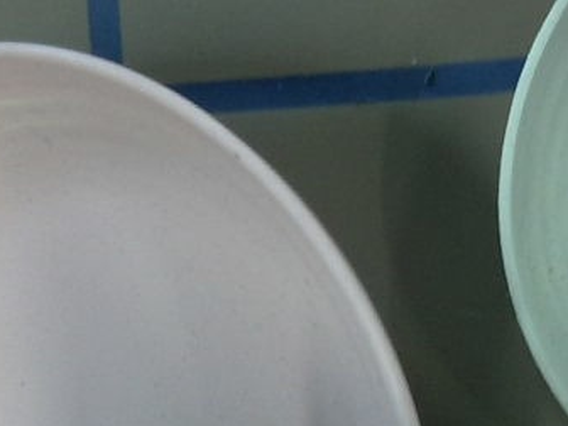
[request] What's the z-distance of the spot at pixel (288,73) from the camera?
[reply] 0.254 meters
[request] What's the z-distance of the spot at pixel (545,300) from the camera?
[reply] 0.227 meters
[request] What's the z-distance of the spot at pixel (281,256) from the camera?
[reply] 0.177 meters
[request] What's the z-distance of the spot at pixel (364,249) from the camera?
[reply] 0.253 meters
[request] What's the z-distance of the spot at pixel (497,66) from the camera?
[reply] 0.243 meters
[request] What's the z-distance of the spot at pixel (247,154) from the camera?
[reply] 0.174 meters
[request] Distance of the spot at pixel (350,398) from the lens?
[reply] 0.169 meters
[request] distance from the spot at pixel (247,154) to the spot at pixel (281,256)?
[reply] 0.024 meters
